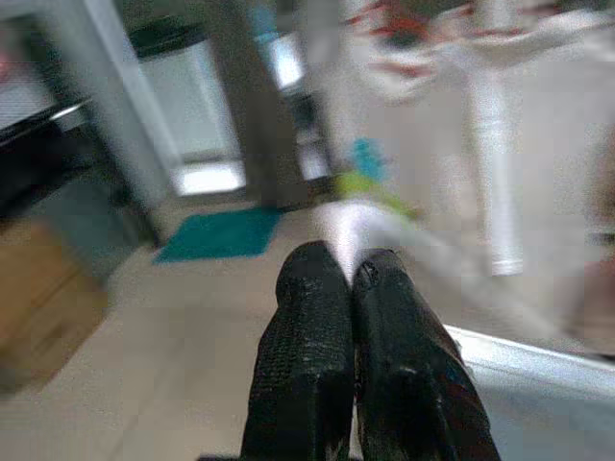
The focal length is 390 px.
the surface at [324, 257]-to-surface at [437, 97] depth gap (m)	0.396
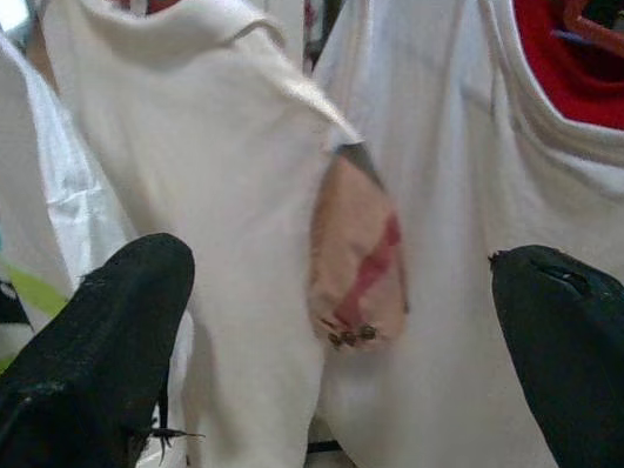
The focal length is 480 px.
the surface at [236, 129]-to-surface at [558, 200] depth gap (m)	0.062
